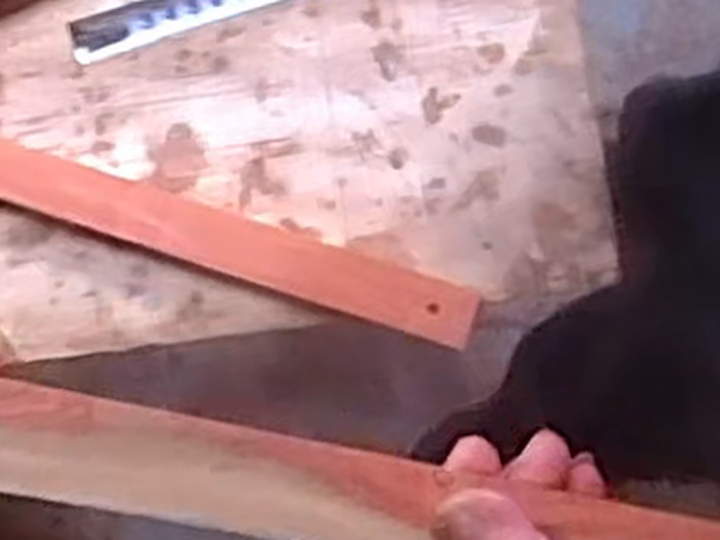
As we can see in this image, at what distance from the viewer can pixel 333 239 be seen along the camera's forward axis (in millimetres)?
651

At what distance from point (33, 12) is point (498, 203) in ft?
0.885

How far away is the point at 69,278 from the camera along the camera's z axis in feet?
2.140

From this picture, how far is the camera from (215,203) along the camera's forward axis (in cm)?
65.3

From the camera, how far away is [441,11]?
64.7 cm

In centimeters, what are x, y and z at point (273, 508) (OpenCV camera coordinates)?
(-2.7, 7.1, 38.2)

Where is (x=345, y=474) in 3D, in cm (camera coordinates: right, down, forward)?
(-0.5, 6.3, 39.6)

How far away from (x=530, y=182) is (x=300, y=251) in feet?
0.417

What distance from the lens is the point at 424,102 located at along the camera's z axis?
649 millimetres

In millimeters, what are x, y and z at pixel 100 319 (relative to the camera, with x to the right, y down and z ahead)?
(-138, 26, 653)

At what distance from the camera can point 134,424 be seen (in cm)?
36.8

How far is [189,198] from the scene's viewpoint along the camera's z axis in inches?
25.71

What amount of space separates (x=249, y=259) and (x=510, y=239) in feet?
0.447

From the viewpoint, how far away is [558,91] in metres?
0.648

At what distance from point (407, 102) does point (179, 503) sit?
0.329 meters

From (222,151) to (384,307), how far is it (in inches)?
4.76

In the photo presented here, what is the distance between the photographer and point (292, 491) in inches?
15.16
